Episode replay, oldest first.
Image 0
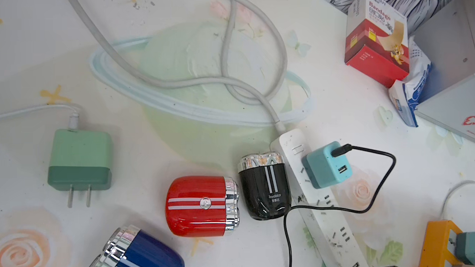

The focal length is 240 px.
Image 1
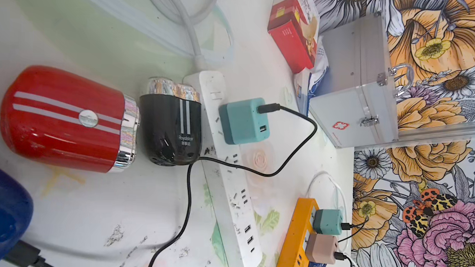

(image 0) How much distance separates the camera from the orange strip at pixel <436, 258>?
Along the camera's viewing axis, the orange strip at pixel <436, 258> is 0.36 m out.
